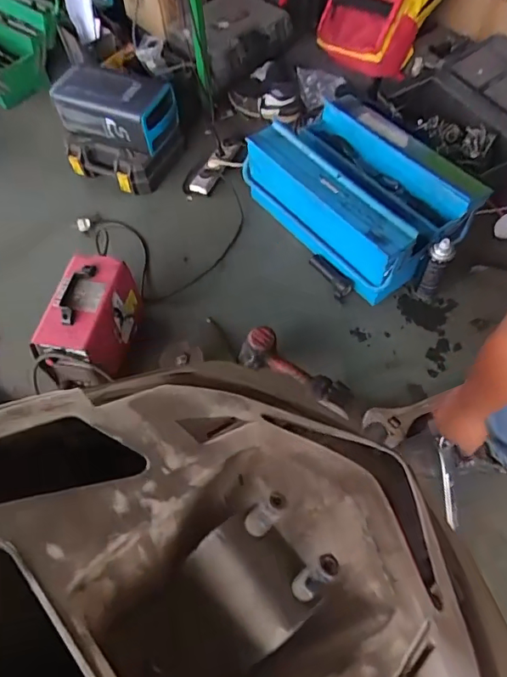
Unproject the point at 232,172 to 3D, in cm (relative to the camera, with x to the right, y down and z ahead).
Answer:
(-6.4, -50.3, 150.2)

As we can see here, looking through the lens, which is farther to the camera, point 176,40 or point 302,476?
point 176,40

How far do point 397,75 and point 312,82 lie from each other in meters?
0.272

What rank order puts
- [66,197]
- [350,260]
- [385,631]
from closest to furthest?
[385,631], [350,260], [66,197]

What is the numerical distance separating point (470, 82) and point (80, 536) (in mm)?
1654

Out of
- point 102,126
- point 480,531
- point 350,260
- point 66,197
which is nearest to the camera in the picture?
point 480,531

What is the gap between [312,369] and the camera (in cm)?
117.3

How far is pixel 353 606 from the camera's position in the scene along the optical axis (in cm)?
28.0

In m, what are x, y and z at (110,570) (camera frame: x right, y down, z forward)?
(-0.070, 0.115, 0.245)

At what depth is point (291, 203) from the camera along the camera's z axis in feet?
4.507

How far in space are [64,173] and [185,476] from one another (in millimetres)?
1462

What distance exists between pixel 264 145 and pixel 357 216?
31.5cm

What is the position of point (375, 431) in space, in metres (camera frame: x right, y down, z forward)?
(0.272, 0.206, 1.095)

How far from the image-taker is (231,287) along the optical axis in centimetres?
136.1

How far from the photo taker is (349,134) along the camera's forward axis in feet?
4.500

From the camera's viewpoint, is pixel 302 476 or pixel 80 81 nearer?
pixel 302 476

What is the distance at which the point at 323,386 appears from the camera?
1061 millimetres

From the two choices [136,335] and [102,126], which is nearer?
[136,335]

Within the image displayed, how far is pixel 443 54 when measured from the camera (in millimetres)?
1588

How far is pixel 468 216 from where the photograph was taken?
1.218 metres

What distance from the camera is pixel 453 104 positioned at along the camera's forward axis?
145.2 centimetres

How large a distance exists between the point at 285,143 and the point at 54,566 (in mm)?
1235

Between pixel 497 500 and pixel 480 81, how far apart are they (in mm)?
1203
